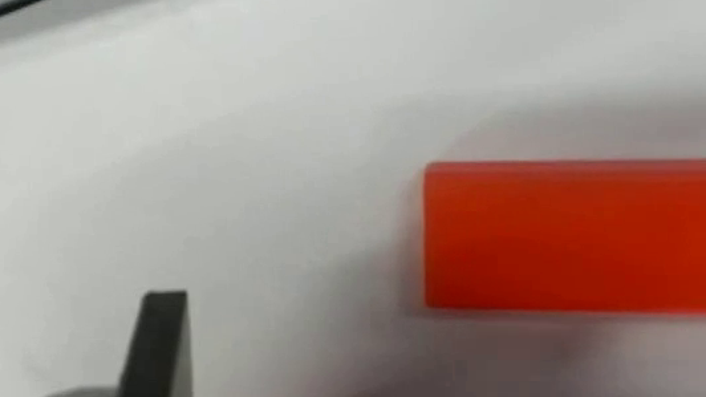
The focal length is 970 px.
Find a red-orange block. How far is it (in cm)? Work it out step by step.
Position in the image: (672, 239)
Edges: (676, 159), (676, 314)
Apparent size = 314 − 159 = 155 px
True size ≈ 3.1 cm
Distance from the camera = focal length × true size / apparent size = 970 × 3.1 / 155 = 19.4 cm
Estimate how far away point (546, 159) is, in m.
0.208
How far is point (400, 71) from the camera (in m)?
0.210
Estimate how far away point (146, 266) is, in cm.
23.0
